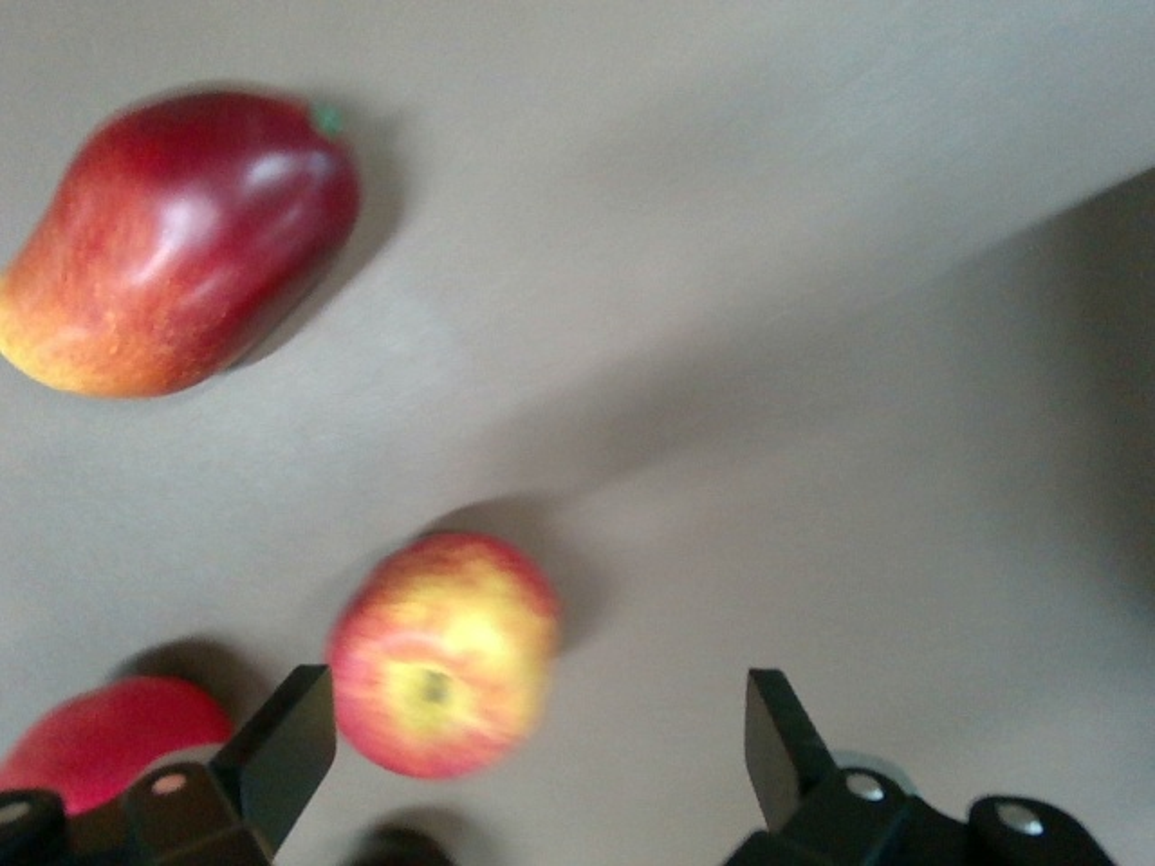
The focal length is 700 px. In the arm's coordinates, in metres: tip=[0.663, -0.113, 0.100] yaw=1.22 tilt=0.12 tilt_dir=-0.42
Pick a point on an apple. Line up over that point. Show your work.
Apple: pixel (443, 654)
Where the gripper would land: (557, 552)
Error right in the picture ≈ -0.031 m
Error up in the picture ≈ -0.007 m
Picture right, in the arm's axes = (cos(yaw), sin(yaw)) = (cos(1.22), sin(1.22)) = (0.344, 0.939)
Picture up, in the arm's axes = (-sin(yaw), cos(yaw)) = (-0.939, 0.344)
Move = error right × picture right + error up × picture up = -0.031 × (0.344, 0.939) + (-0.007) × (-0.939, 0.344) = (-0.004, -0.032) m
Goal = tip + move = (0.663, -0.113) + (-0.004, -0.032) = (0.659, -0.145) m
Distance to move = √((-0.004)² + (-0.032)²) = 0.032 m
Lined up to begin with (within 0.02 m)? 0.032 ≥ 0.02, so no
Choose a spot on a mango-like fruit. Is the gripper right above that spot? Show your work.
Mango-like fruit: pixel (172, 244)
Where the gripper would land: (557, 552)
Error right in the picture ≈ -0.099 m
Error up in the picture ≈ 0.110 m
Picture right, in the arm's axes = (cos(yaw), sin(yaw)) = (cos(1.22), sin(1.22)) = (0.344, 0.939)
Picture up, in the arm's axes = (-sin(yaw), cos(yaw)) = (-0.939, 0.344)
Move = error right × picture right + error up × picture up = -0.099 × (0.344, 0.939) + 0.110 × (-0.939, 0.344) = (-0.137, -0.055) m
Goal = tip + move = (0.663, -0.113) + (-0.137, -0.055) = (0.526, -0.168) m
Distance to move = √((-0.137)² + (-0.055)²) = 0.148 m
Lined up (within 0.02 m)? 0.148 ≥ 0.02, so no
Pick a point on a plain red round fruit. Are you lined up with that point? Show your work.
Plain red round fruit: pixel (109, 740)
Where the gripper would land: (557, 552)
Error right in the picture ≈ -0.146 m
Error up in the picture ≈ -0.044 m
Picture right, in the arm's axes = (cos(yaw), sin(yaw)) = (cos(1.22), sin(1.22)) = (0.344, 0.939)
Picture up, in the arm's axes = (-sin(yaw), cos(yaw)) = (-0.939, 0.344)
Move = error right × picture right + error up × picture up = -0.146 × (0.344, 0.939) + (-0.044) × (-0.939, 0.344) = (-0.009, -0.152) m
Goal = tip + move = (0.663, -0.113) + (-0.009, -0.152) = (0.654, -0.265) m
Distance to move = √((-0.009)² + (-0.152)²) = 0.152 m
Lined up (within 0.02 m)? 0.152 ≥ 0.02, so no
